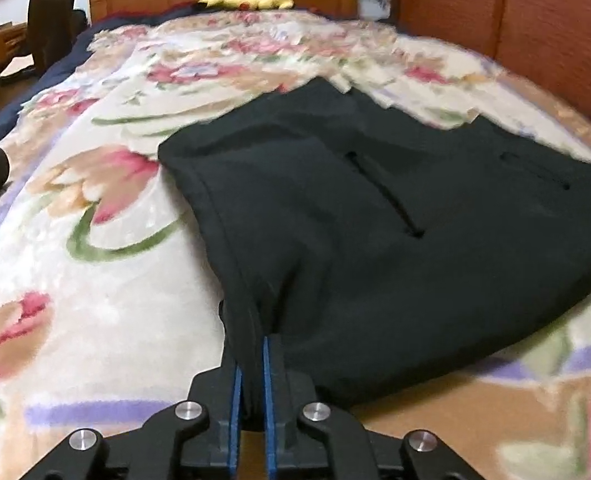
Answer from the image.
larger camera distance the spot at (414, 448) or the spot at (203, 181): The spot at (203, 181)
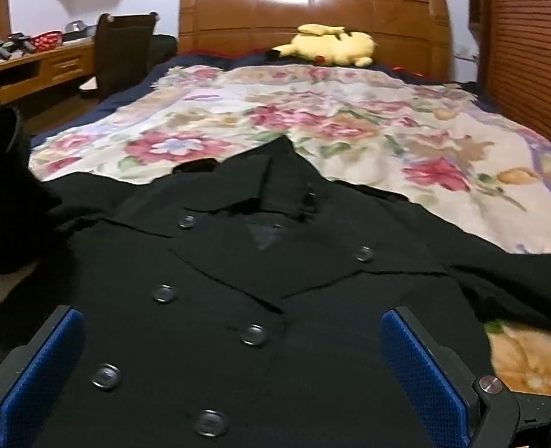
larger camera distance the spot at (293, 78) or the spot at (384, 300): The spot at (293, 78)
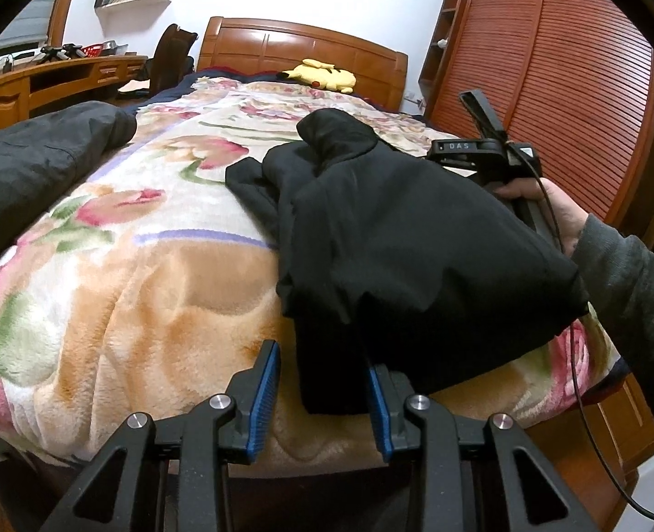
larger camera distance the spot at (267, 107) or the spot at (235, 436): The spot at (267, 107)
